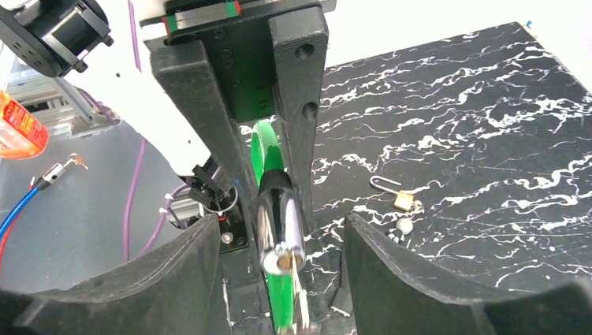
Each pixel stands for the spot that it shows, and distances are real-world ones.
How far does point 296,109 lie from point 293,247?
62 mm

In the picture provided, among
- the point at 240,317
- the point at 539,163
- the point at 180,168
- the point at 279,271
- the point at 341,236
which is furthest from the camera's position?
the point at 539,163

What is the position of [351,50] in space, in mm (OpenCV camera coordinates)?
(125, -268, 790)

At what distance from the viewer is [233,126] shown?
6.55 inches

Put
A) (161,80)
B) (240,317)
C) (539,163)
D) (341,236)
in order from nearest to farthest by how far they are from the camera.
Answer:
(161,80) → (240,317) → (341,236) → (539,163)

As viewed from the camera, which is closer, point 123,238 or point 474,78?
point 123,238

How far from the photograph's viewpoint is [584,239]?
21.33 inches

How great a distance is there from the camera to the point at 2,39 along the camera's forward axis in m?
0.343

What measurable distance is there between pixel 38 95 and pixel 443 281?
97.4cm

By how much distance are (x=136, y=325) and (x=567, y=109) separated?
838 millimetres

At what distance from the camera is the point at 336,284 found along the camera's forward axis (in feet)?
1.738

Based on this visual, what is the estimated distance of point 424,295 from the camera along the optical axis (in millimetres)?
65

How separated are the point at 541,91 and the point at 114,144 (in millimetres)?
887

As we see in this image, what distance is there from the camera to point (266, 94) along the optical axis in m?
0.185

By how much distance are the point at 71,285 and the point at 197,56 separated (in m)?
0.600

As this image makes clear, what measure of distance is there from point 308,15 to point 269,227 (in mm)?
90

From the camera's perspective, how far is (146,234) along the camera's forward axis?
59.6 centimetres

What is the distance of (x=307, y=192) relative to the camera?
0.186 m

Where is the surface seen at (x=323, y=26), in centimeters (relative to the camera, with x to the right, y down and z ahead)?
(1.0, -5.3, 12.9)

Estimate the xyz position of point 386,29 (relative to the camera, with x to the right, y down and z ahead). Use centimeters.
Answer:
(20.4, -31.2, 78.5)

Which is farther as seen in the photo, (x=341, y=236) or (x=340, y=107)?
(x=340, y=107)

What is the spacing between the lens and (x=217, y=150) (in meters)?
0.164

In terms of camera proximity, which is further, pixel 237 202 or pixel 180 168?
pixel 237 202
